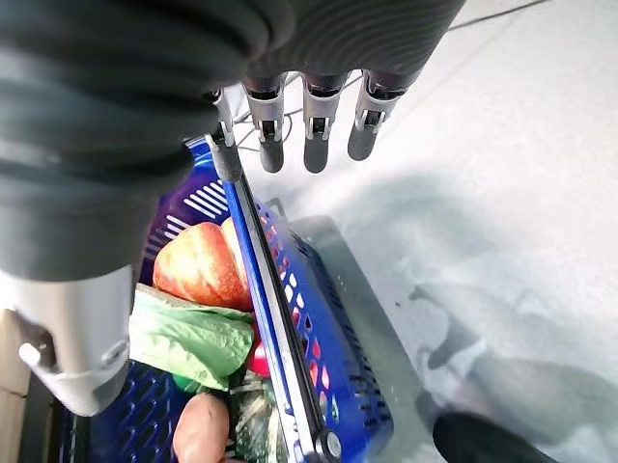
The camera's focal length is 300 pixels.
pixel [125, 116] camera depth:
0.047m.
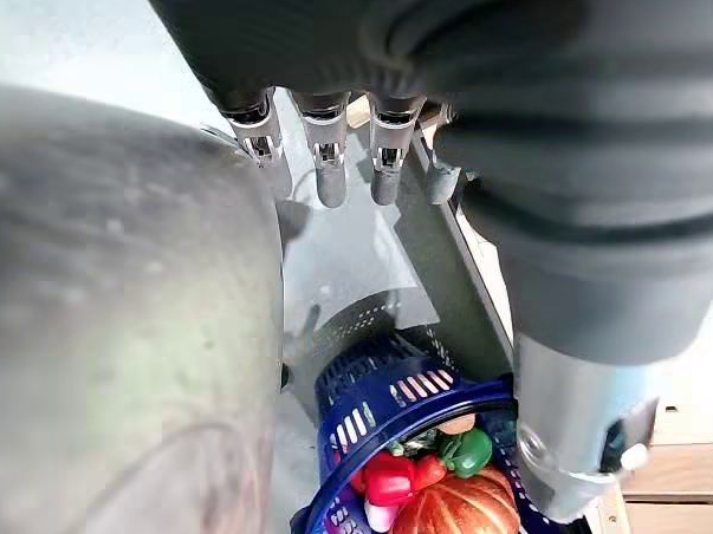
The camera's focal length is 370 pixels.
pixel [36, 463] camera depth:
0.059m.
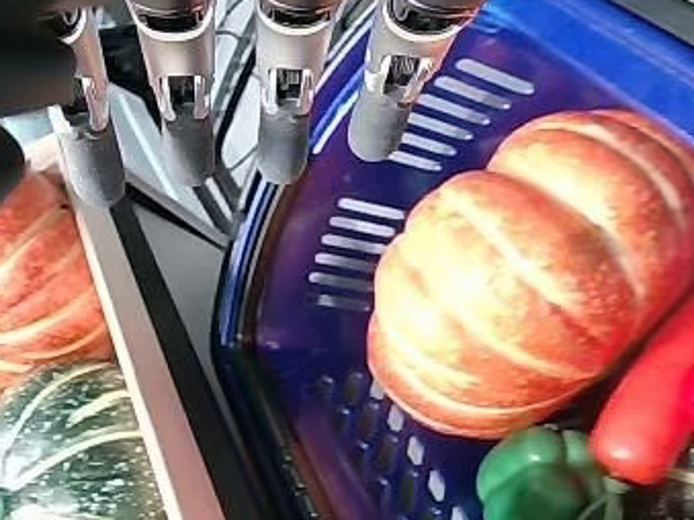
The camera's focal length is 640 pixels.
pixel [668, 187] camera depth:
0.349m.
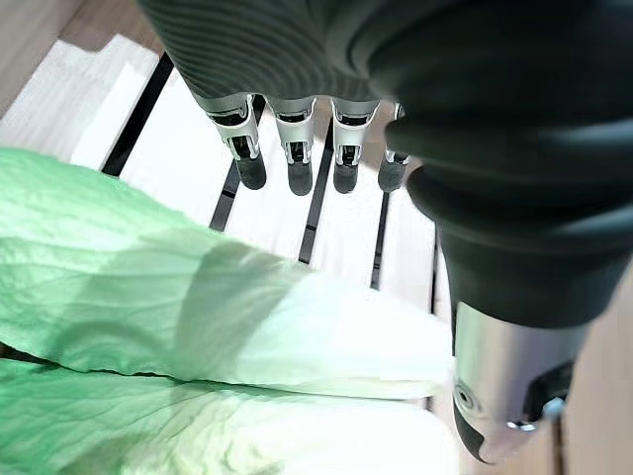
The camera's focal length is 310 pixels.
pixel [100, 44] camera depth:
0.238m.
